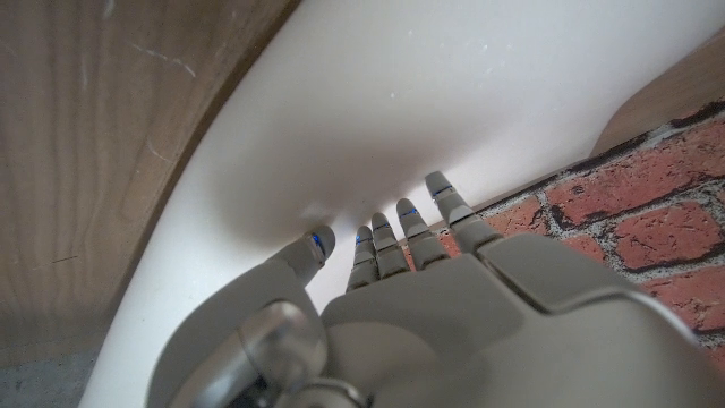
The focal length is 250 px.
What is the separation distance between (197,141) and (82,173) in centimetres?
6.1

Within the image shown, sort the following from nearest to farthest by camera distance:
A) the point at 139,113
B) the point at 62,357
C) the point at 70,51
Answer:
the point at 70,51 → the point at 139,113 → the point at 62,357

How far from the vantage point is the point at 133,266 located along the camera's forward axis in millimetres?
232

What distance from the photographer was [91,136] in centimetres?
10.9

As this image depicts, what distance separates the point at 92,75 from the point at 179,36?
0.113ft

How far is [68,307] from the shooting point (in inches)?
10.91

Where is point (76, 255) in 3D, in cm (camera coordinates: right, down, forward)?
(-21.0, 3.1, 18.9)

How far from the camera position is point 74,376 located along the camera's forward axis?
55.8 centimetres

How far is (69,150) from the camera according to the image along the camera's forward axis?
0.367ft

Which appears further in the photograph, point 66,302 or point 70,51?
point 66,302

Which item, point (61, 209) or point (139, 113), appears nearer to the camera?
point (139, 113)

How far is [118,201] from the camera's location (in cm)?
14.9

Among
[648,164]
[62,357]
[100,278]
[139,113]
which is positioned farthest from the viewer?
[62,357]

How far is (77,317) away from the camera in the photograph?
1.041 ft

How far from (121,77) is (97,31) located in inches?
0.61

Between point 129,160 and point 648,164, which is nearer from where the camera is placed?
point 129,160

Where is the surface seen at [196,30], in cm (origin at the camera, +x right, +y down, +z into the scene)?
(-5.4, -5.6, 8.5)

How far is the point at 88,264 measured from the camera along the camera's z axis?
0.206m

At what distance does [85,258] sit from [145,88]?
0.182 m

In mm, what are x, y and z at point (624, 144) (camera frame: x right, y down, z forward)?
(342, -78, 322)

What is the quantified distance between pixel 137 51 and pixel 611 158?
477mm

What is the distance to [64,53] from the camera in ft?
0.266

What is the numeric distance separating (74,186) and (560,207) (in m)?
0.494
